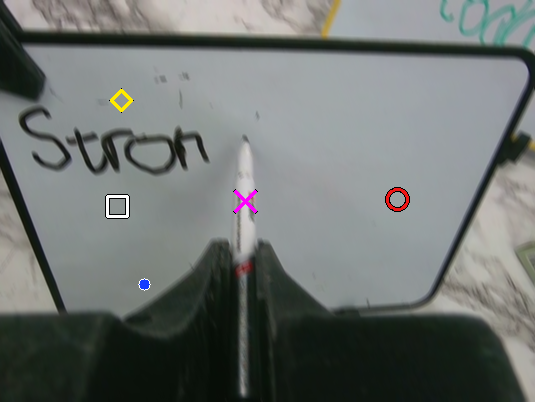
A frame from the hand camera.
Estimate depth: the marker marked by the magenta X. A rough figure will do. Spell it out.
Fifteen centimetres.
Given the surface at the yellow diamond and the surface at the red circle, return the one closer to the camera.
The surface at the yellow diamond.
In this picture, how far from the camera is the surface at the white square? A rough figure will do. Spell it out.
Twenty-two centimetres.
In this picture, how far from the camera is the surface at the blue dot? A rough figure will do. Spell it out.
Twenty-six centimetres.
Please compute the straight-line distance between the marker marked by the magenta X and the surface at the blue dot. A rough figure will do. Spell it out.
Fifteen centimetres.
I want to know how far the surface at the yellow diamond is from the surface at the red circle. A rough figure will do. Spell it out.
Eighteen centimetres.
